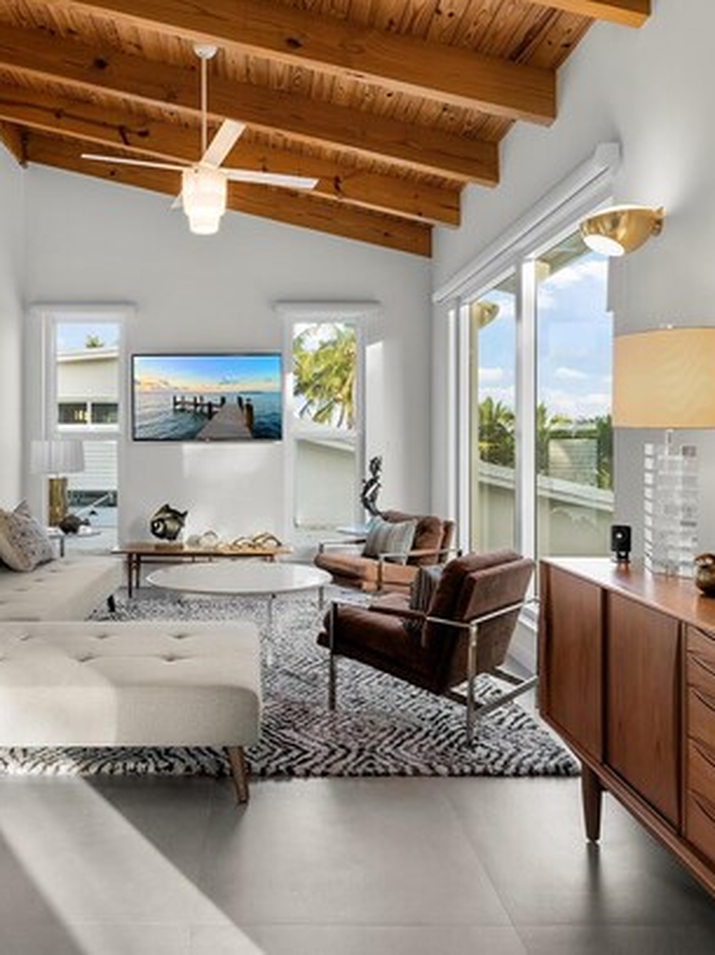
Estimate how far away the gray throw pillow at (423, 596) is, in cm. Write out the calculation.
Opposite edges: (432, 565), (409, 632)
Real span ≈ 29.2 cm
Apparent span = √((432 − 409)² + (632 − 565)²) = 71 px
Focal length ≈ 900 px
Distance = focal length × real span / apparent span = 900 × 29.2 / 71 = 370.1 cm
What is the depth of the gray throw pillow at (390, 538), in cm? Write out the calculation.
Opposite edges: (365, 541), (414, 538)
Real span ≈ 34.4 cm
Apparent span = √((414 − 365)² + (541 − 538)²) = 49 px
Distance = focal length × real span / apparent span = 900 × 34.4 / 49 = 631.8 cm
